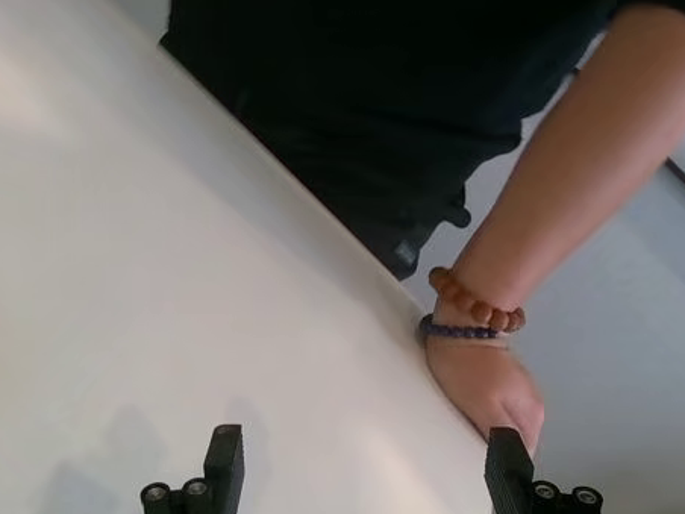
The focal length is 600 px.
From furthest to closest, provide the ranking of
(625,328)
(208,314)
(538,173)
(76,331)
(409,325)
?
(625,328), (409,325), (538,173), (208,314), (76,331)

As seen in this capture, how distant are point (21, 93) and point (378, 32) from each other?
0.917 ft

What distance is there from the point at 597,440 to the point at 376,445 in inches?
47.59

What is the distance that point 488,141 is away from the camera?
54.7cm

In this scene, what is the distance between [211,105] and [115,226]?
24.4cm

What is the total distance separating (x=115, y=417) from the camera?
0.685 ft

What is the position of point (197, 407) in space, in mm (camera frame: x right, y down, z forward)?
(-59, 61, 241)

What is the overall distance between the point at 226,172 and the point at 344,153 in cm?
15.1

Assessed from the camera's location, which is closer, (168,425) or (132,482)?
(132,482)

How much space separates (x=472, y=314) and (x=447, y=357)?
0.116ft

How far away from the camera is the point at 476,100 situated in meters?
0.51

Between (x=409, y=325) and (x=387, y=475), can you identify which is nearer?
(x=387, y=475)

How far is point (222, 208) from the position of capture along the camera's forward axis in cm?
38.2

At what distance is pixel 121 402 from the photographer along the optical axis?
21.6 centimetres

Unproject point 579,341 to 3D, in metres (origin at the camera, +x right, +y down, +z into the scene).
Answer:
(0.511, 0.183, 1.294)

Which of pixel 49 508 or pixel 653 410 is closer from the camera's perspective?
pixel 49 508

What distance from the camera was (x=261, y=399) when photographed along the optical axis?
27.4 centimetres

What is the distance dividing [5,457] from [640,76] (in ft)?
1.30

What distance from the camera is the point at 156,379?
0.24m

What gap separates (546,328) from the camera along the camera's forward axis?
1311mm

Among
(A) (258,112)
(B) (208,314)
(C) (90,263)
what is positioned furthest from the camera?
(A) (258,112)

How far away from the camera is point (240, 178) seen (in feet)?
1.44

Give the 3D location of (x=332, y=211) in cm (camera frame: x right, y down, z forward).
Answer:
(-1.0, -4.3, 57.7)
